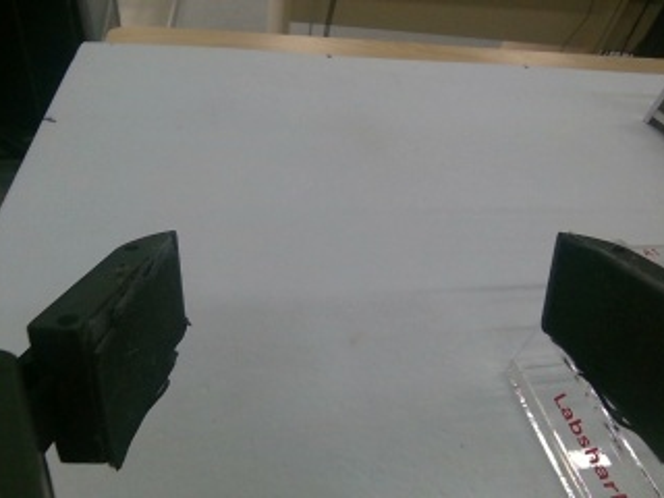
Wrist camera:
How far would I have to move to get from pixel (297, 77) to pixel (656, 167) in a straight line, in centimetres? 27.7
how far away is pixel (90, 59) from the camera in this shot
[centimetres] 33.1
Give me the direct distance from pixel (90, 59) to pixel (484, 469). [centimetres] 36.6
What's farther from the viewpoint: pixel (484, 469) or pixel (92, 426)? pixel (484, 469)
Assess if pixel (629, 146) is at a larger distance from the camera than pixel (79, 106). Yes
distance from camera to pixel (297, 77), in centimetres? 35.7
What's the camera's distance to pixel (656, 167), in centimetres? 33.7
